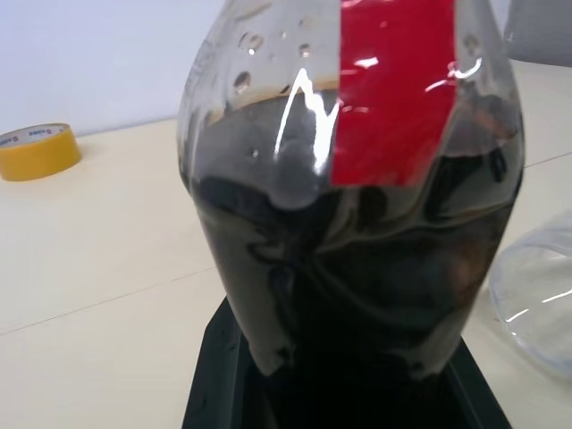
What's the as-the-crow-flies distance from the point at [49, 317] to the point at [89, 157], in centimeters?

28.0 centimeters

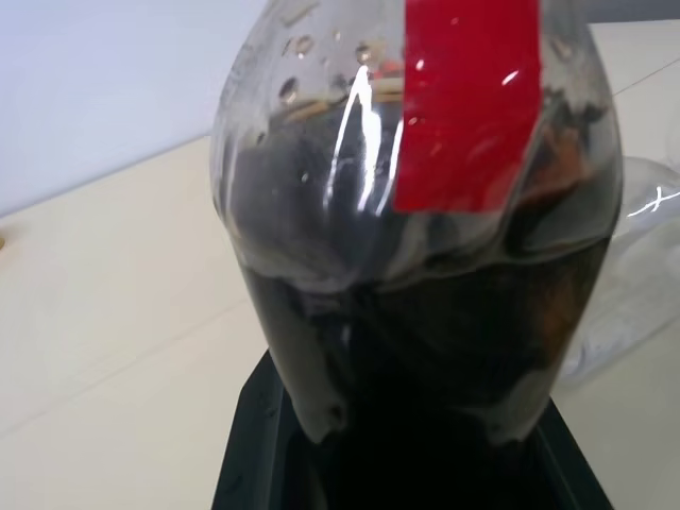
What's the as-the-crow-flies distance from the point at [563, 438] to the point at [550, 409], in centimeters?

0.6 centimeters

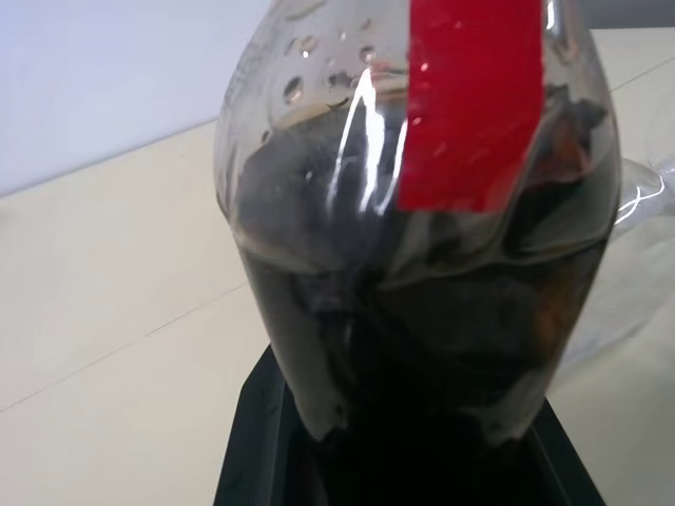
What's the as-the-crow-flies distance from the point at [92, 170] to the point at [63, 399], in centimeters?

37.8 centimeters

